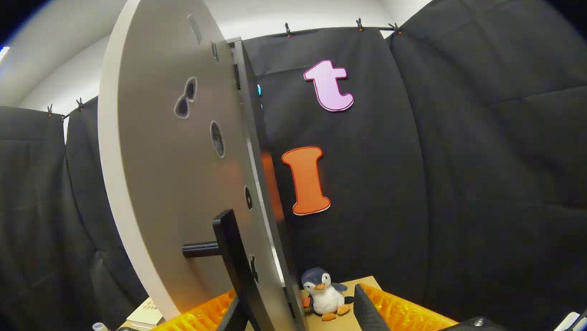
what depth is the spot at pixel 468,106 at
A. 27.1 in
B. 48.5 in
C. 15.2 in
A
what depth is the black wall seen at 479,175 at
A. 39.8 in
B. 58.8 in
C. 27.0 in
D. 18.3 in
C
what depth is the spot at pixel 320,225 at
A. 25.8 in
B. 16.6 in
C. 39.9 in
C
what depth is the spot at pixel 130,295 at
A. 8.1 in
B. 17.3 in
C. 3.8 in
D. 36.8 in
D
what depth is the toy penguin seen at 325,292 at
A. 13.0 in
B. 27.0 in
B
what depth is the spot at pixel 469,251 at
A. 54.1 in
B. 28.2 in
B
